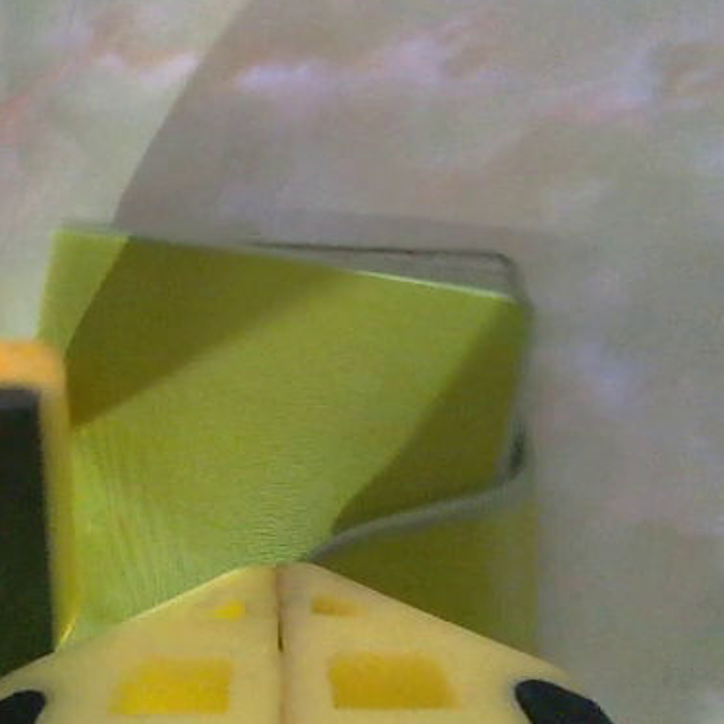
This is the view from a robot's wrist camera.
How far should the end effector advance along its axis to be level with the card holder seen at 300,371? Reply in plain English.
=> Approximately 21 millimeters.
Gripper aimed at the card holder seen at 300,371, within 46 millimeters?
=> Yes
